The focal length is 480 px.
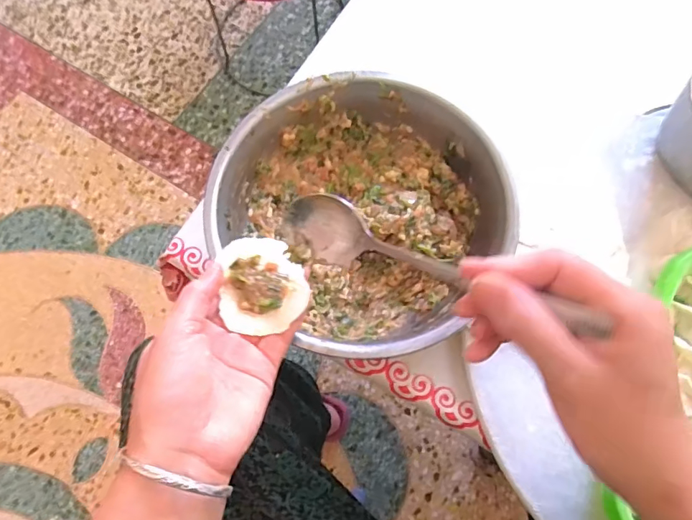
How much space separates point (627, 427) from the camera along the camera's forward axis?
0.207 metres

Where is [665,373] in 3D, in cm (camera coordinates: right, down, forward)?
(13.5, 4.8, 20.3)

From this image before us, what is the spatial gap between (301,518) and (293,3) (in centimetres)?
128.9

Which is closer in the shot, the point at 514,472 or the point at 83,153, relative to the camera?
the point at 514,472

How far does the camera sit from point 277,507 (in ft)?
1.527

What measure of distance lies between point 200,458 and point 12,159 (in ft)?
4.069

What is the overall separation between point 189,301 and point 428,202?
225 mm

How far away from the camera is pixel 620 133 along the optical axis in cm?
47.2

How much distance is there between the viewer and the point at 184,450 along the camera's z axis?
0.824ft

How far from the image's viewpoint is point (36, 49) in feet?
4.264

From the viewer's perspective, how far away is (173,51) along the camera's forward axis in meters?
1.299

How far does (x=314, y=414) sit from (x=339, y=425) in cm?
20.8

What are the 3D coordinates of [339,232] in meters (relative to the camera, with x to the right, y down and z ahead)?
(-0.004, -0.017, 0.305)

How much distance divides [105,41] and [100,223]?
1.759ft

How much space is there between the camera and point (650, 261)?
0.417 metres

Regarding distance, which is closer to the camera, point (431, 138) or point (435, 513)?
point (431, 138)

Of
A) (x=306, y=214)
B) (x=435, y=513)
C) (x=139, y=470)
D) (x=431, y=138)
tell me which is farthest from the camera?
(x=435, y=513)

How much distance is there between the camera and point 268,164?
443 millimetres

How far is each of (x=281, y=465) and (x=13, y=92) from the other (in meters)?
1.278

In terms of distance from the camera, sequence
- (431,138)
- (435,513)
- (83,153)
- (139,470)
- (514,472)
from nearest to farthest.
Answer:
(139,470)
(514,472)
(431,138)
(435,513)
(83,153)

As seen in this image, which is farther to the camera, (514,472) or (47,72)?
(47,72)

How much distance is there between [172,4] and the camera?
4.417 feet

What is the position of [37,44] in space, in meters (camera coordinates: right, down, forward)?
(-0.834, -0.584, 1.305)
